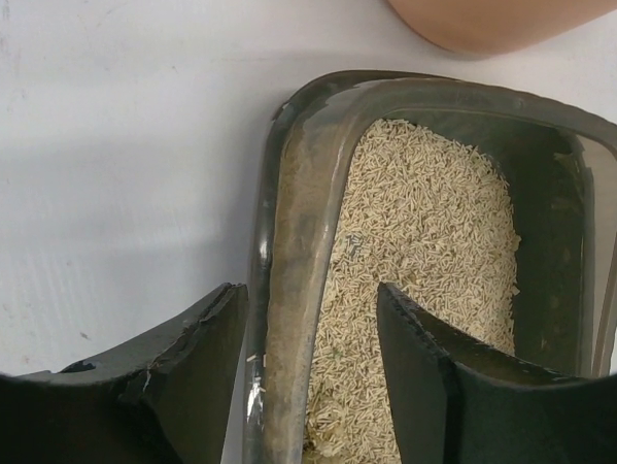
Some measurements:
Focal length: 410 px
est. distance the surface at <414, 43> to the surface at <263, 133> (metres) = 0.149
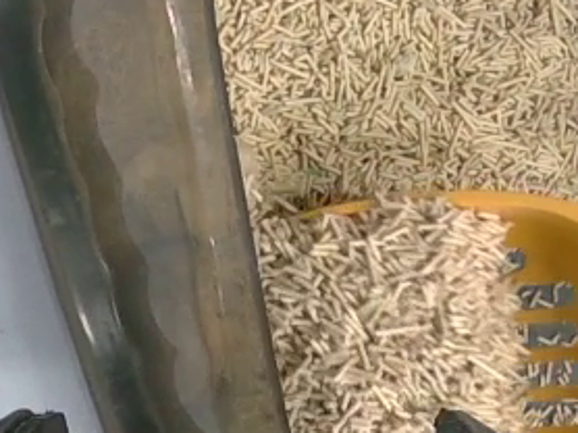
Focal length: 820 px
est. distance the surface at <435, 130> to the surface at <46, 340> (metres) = 0.134
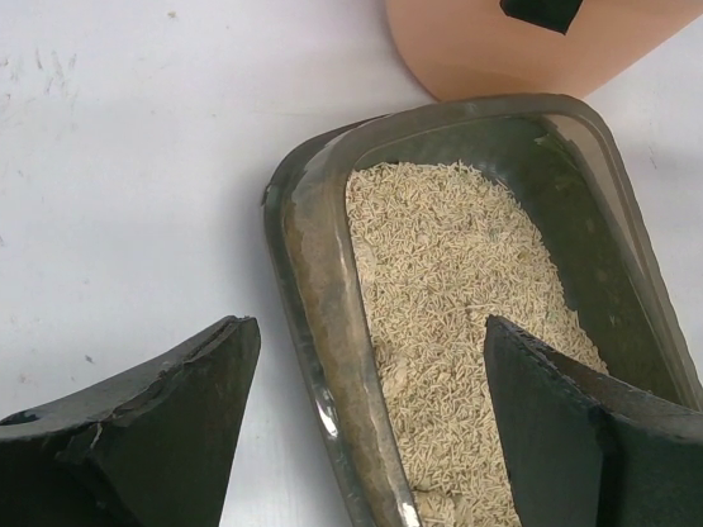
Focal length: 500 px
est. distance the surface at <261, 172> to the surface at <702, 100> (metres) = 0.518
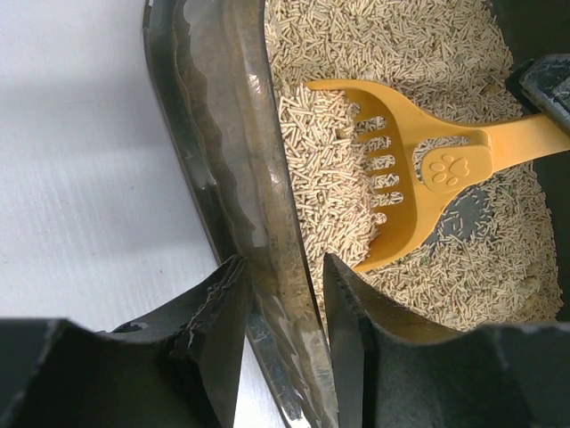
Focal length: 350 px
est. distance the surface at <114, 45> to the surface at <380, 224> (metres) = 0.178
